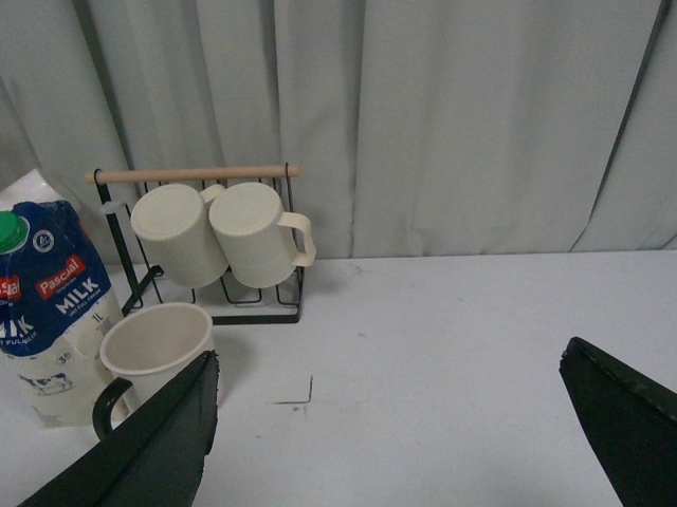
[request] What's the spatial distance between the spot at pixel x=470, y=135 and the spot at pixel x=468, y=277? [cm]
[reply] Roughly 20 cm.
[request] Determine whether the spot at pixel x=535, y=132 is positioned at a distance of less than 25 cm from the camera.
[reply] nope
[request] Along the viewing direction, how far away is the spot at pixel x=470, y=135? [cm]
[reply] Estimated at 52 cm.
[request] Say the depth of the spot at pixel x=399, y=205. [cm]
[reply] Its depth is about 58 cm.
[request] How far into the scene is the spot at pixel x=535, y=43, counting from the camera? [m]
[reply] Roughly 0.46 m.
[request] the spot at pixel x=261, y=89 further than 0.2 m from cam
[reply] yep
